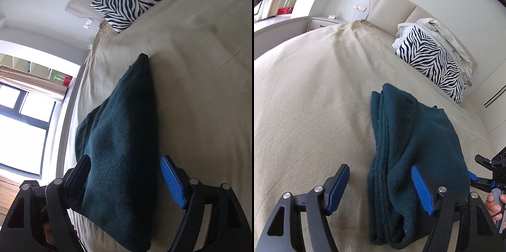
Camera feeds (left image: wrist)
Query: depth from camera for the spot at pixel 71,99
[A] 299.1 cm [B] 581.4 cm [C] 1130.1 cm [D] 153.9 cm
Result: D
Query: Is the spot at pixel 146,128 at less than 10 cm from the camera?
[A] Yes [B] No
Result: B
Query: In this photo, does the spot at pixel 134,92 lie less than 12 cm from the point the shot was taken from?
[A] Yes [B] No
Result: B
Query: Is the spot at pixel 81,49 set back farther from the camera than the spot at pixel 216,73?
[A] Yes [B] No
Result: A
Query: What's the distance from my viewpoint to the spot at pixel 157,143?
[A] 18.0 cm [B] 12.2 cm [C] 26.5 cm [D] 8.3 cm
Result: A
